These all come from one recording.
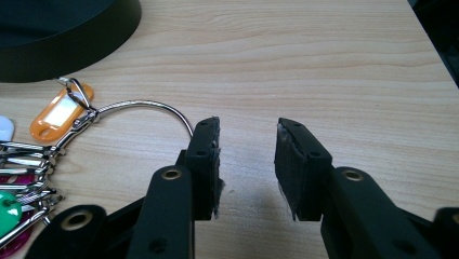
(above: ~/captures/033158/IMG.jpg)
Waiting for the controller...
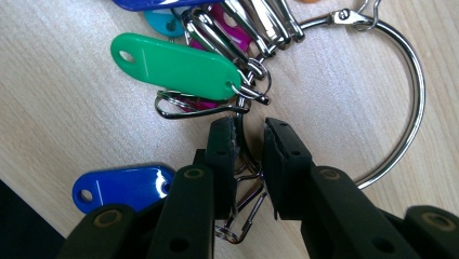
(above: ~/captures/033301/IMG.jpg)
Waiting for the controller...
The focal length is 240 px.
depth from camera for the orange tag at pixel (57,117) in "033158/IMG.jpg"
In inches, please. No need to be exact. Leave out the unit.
6
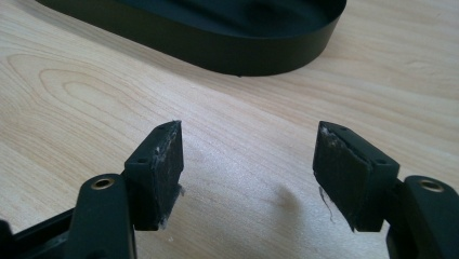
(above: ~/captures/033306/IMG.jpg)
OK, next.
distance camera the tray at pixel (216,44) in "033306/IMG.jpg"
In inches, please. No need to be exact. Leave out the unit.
6
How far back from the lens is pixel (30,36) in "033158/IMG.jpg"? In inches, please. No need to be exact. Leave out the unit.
8
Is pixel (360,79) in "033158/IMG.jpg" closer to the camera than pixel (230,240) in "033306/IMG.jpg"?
No.
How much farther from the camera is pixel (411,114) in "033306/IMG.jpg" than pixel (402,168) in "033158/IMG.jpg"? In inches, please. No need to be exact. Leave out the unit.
1
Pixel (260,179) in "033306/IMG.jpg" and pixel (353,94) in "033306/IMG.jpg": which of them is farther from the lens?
pixel (353,94) in "033306/IMG.jpg"
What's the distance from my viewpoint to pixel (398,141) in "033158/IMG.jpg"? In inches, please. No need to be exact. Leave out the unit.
5
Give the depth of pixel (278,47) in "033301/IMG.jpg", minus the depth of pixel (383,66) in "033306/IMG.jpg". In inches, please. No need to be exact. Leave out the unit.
-3
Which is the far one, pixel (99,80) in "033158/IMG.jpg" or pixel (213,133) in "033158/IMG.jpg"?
pixel (99,80) in "033158/IMG.jpg"
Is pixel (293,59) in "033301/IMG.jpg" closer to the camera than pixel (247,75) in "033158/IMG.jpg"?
Yes.
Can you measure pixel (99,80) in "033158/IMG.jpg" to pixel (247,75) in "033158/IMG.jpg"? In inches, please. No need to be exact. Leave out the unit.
4
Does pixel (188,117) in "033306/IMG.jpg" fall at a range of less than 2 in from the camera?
No.
